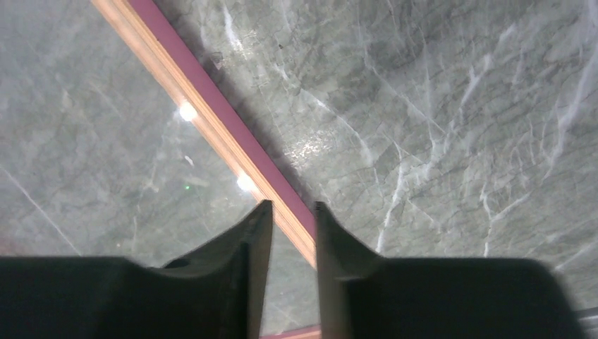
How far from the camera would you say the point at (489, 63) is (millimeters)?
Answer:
155 mm
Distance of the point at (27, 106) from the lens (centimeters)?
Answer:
20.0 cm
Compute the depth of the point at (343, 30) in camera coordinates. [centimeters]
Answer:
15.4 cm
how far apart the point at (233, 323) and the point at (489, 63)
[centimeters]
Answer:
16.6 cm
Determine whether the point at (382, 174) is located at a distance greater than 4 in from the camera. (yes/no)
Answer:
Yes
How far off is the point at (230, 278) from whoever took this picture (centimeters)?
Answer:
6.5 cm
